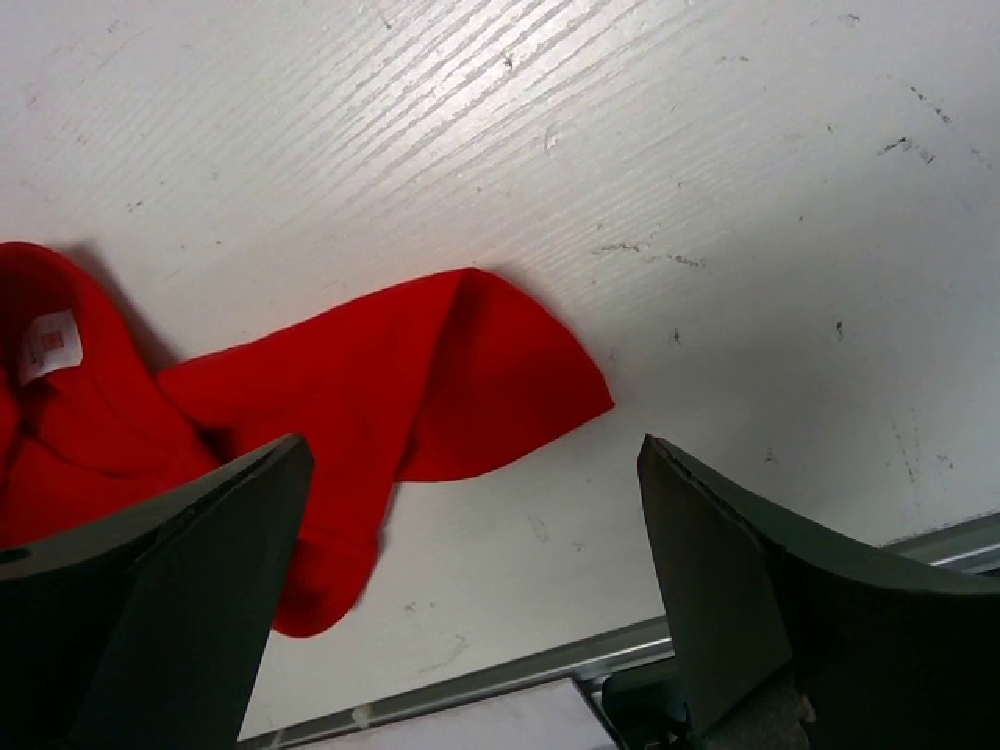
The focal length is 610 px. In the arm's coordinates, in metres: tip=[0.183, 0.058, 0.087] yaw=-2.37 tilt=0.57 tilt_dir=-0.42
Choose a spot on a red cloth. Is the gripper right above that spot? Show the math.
Red cloth: at (439, 375)
Going straight down, the gripper lands at: (531, 359)
Gap right in the image ≈ -0.032 m
Gap up in the image ≈ -0.008 m
Image right, in the arm's axes = (cos(yaw), sin(yaw)) = (cos(-2.37), sin(-2.37)) = (-0.717, -0.697)
Image up, in the arm's axes = (-sin(yaw), cos(yaw)) = (0.697, -0.717)
Move = gap right × image right + gap up × image up = -0.032 × (-0.717, -0.697) + (-0.008) × (0.697, -0.717) = (0.017, 0.028) m
Goal = tip + move = (0.183, 0.058) + (0.017, 0.028) = (0.200, 0.086) m
Length of the move = √(0.017² + 0.028²) = 0.033 m
Lined up (within 0.02 m)? 0.033 ≥ 0.02, so no
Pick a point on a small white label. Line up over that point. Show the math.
Small white label: at (50, 347)
Going straight down, the gripper lands at: (531, 359)
Gap right in the image ≈ -0.205 m
Gap up in the image ≈ -0.010 m
Image right, in the arm's axes = (cos(yaw), sin(yaw)) = (cos(-2.37), sin(-2.37)) = (-0.717, -0.697)
Image up, in the arm's axes = (-sin(yaw), cos(yaw)) = (0.697, -0.717)
Move = gap right × image right + gap up × image up = -0.205 × (-0.717, -0.697) + (-0.010) × (0.697, -0.717) = (0.140, 0.150) m
Goal = tip + move = (0.183, 0.058) + (0.140, 0.150) = (0.323, 0.208) m
Length of the move = √(0.140² + 0.150²) = 0.205 m
Lined up already (within 0.02 m)? 0.205 ≥ 0.02, so no
